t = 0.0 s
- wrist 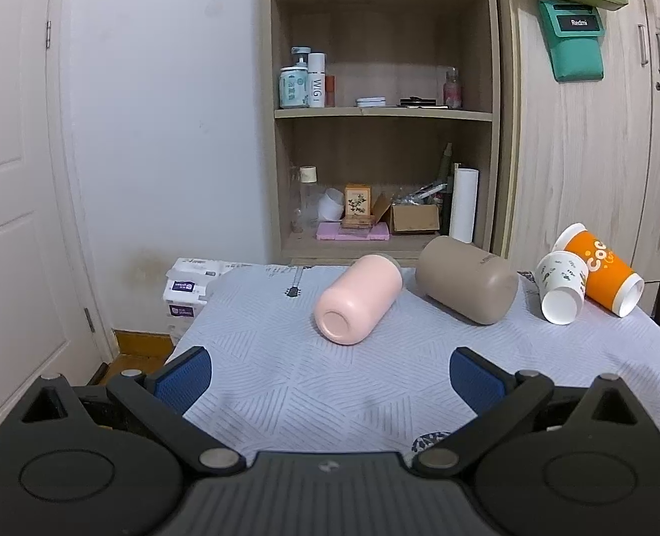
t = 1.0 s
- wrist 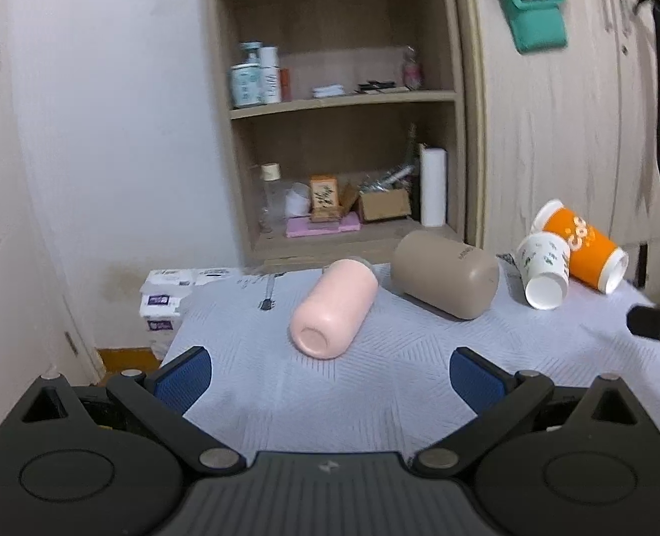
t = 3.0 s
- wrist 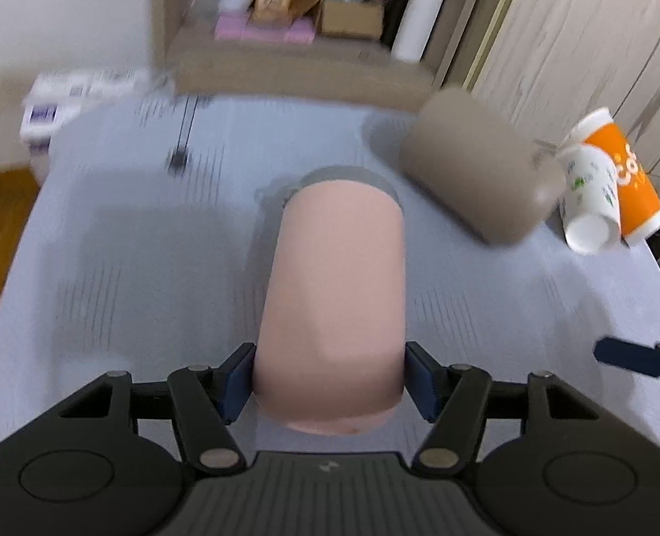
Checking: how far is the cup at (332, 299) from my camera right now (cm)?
approx. 12.9 cm
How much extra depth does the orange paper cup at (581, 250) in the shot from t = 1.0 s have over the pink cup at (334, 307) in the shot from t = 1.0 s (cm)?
approx. 6.0 cm
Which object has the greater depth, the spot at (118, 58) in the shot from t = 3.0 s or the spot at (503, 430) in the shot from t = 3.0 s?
the spot at (118, 58) in the shot from t = 3.0 s
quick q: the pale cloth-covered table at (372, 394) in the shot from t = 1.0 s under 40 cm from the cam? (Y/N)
Y
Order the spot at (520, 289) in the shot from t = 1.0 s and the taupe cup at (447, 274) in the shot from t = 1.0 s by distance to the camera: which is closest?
the taupe cup at (447, 274) in the shot from t = 1.0 s
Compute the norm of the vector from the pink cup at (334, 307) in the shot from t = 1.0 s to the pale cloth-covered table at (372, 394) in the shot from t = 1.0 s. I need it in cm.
approx. 8.7 cm
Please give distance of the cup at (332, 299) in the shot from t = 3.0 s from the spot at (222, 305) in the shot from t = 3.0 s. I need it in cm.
approx. 8.2 cm
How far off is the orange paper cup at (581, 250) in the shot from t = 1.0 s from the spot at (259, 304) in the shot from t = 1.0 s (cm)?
approx. 42.0 cm
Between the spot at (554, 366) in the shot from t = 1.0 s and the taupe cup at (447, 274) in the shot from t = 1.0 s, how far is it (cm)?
approx. 14.5 cm
